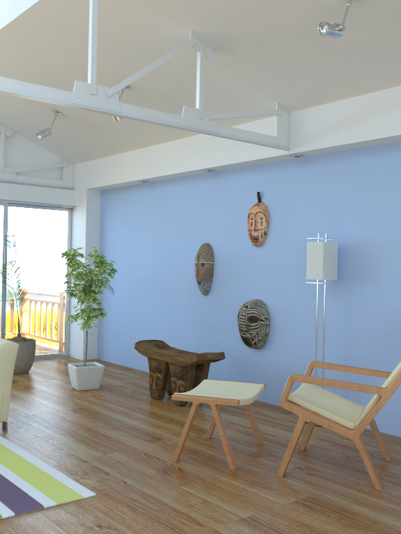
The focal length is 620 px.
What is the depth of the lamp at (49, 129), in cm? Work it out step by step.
Edge pixels: (59, 111), (38, 139)
True size ~ 37.5 cm
Size in pixels = sqrt((59 - 38)**2 + (139 - 111)**2) = 35 px
Distance = focal length * true size / size in pixels = 620 * 37.5 / 35 = 664.3 cm
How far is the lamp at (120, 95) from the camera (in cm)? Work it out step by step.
Edge pixels: (126, 86), (116, 122)
True size ~ 34.0 cm
Size in pixels = sqrt((126 - 116)**2 + (122 - 86)**2) = 37 px
Distance = focal length * true size / size in pixels = 620 * 34.0 / 37 = 569.7 cm
